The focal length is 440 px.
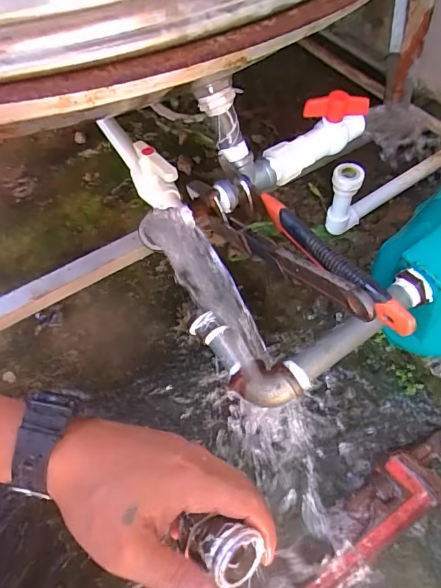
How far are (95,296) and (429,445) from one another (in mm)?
514

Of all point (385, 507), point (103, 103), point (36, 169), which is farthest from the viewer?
point (36, 169)

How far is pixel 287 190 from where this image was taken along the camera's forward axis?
0.743 meters

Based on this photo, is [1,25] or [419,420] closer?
[1,25]

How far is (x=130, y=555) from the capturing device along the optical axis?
0.244 m

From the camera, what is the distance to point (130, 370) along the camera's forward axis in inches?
24.63

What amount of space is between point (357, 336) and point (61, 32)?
1.011 ft

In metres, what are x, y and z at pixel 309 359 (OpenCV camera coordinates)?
(0.076, 0.056, 0.377)

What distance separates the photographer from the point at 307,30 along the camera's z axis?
327 millimetres

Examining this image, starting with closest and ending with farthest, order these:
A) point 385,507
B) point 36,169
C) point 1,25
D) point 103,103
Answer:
point 1,25 → point 103,103 → point 385,507 → point 36,169

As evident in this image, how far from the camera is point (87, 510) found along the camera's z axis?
10.00 inches

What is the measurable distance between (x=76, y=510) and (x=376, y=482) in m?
0.372

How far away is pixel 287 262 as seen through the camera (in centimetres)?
34.3

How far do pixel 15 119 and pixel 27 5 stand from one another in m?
0.068

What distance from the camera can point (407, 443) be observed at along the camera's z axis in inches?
21.24

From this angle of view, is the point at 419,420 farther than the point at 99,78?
Yes

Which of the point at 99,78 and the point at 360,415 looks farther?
the point at 360,415

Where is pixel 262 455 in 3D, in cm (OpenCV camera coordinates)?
(5.1, 19.8, 53.8)

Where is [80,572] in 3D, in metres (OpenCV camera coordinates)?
(-0.158, 0.314, 0.495)

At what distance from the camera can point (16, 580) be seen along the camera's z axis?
503mm

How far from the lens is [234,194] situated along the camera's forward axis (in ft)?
1.515

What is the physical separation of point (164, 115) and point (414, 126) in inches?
19.20

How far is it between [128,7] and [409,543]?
0.570 m
